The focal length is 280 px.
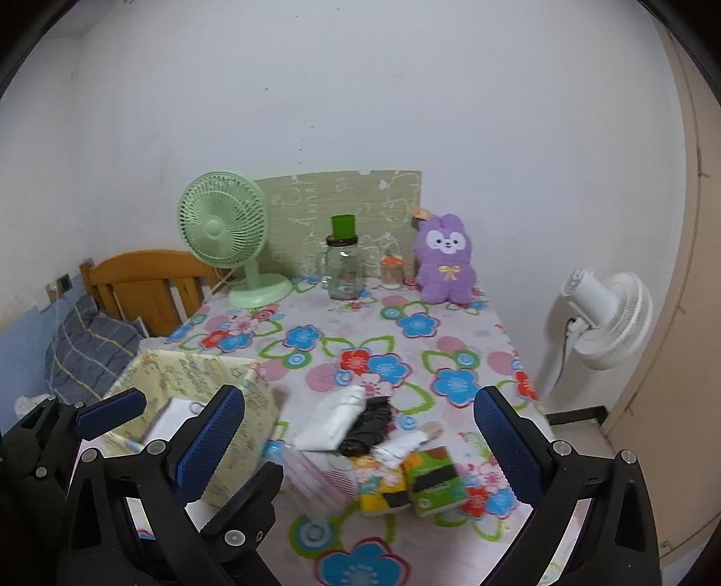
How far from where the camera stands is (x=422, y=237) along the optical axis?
0.617 m

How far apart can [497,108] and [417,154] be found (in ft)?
0.827

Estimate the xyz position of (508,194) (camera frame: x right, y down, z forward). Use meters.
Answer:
(0.382, -0.292, 0.591)

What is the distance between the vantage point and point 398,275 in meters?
0.662

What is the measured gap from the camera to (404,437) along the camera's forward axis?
0.890 ft

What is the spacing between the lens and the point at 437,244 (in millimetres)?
592

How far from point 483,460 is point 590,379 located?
101.5cm

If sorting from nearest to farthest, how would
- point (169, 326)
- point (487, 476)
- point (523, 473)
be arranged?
point (523, 473), point (487, 476), point (169, 326)

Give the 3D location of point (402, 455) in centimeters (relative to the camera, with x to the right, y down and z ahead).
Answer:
(4.4, 14.5, 24.6)

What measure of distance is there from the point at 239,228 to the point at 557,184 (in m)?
0.788

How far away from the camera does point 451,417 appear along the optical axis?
0.329 metres

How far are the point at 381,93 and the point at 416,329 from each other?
1.820 ft

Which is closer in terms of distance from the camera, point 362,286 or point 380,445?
point 380,445

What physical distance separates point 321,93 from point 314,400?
26.56 inches

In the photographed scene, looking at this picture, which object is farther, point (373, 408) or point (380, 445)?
point (373, 408)

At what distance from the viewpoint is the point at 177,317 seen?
0.901 metres

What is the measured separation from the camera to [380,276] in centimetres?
73.9

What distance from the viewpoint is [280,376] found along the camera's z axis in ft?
1.371

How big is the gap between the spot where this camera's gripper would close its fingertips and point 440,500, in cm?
18.5

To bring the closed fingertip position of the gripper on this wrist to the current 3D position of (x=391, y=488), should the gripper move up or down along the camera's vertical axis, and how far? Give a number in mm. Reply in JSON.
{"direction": "down", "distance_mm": 139}

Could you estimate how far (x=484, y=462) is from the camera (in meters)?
0.263

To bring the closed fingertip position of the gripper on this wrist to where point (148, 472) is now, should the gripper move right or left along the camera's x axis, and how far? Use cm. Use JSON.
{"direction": "left", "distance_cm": 6.0}

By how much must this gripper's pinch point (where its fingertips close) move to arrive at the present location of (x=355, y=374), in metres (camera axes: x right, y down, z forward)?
(-0.006, 0.063, 0.285)

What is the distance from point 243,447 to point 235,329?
34.9 centimetres

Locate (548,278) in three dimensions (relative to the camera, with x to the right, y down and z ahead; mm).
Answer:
(560, -89, 677)

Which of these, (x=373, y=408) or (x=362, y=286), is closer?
(x=373, y=408)

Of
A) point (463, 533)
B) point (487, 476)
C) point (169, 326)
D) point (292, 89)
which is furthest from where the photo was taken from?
point (169, 326)
